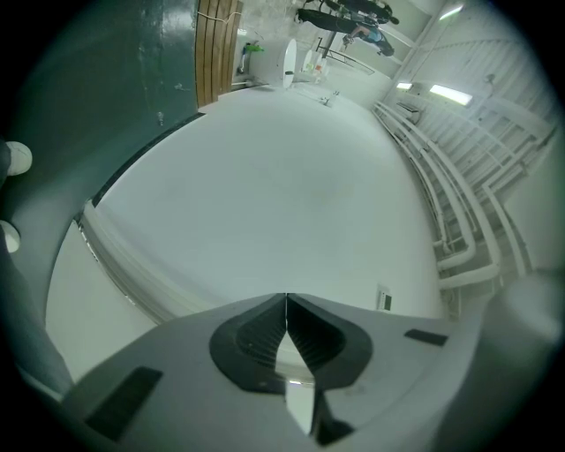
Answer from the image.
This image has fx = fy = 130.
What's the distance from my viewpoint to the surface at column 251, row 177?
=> Its depth is about 59 centimetres.
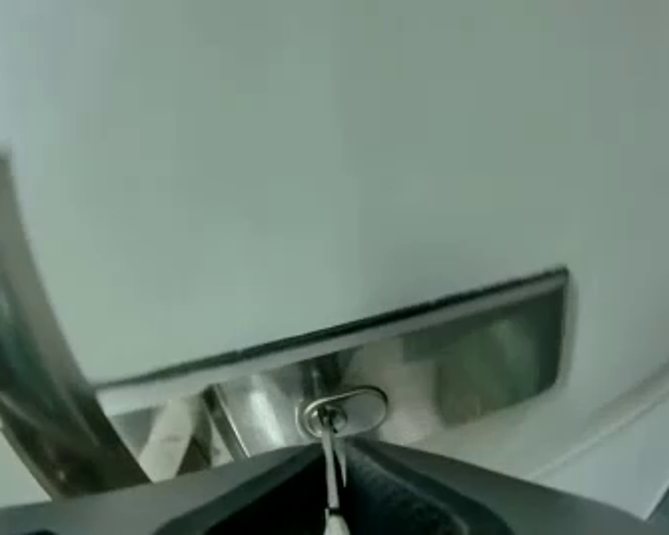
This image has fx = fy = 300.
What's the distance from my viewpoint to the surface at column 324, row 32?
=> Its depth is about 11 centimetres.
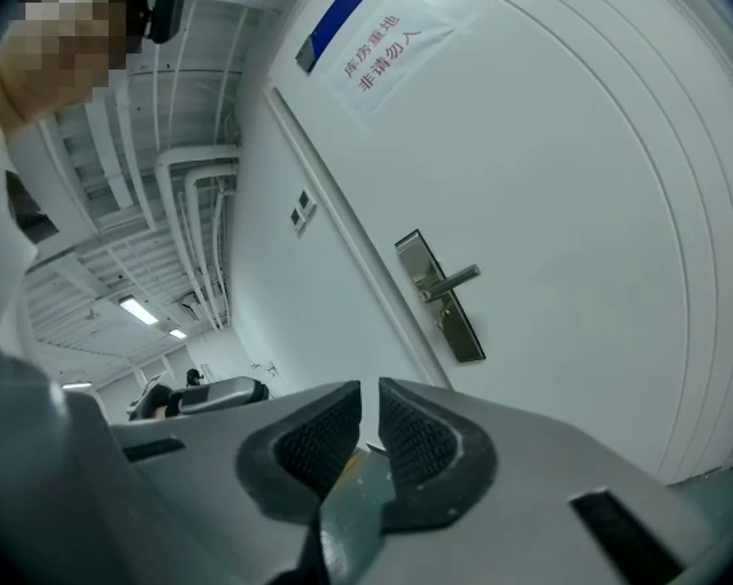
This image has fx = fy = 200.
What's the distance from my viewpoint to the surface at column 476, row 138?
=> Its depth is about 29 centimetres.
